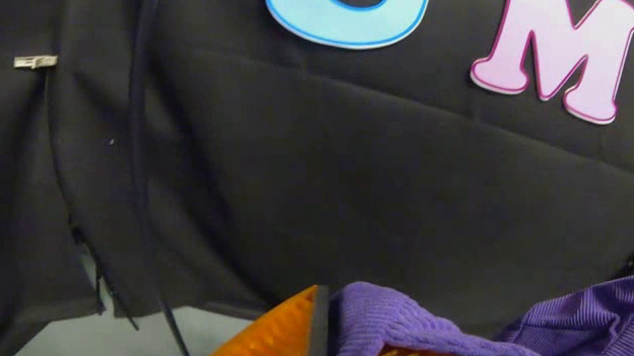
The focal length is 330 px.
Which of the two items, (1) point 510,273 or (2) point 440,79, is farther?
(1) point 510,273

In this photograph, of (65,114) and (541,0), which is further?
(65,114)

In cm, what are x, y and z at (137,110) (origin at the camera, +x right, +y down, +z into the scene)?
(-18.0, -7.1, 28.3)

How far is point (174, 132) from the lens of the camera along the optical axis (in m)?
0.631

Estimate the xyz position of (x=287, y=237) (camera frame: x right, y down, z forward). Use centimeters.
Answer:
(-6.8, 15.4, 71.8)

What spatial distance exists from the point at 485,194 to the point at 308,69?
16.73 inches

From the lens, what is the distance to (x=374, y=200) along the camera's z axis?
621 millimetres

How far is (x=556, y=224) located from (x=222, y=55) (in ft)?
2.598

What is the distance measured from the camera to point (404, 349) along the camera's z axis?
3.75 inches

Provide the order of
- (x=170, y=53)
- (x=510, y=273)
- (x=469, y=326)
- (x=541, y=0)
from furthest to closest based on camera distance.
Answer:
1. (x=469, y=326)
2. (x=510, y=273)
3. (x=170, y=53)
4. (x=541, y=0)

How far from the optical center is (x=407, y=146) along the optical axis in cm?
55.0

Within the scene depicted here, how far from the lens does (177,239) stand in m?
0.836

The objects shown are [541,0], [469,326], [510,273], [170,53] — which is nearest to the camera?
[541,0]

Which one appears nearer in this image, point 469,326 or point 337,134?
point 337,134

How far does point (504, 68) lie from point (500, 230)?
0.381 meters

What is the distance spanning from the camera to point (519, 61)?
1.439 ft

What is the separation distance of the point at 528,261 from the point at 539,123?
385 millimetres

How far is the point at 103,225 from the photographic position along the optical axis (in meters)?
0.749

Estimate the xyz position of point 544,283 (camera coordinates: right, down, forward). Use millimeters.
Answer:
(584, 343, 666)

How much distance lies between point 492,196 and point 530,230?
0.510 feet

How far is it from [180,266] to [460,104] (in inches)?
35.27

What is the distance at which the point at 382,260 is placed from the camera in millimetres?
701

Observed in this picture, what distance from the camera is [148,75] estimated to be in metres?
0.565
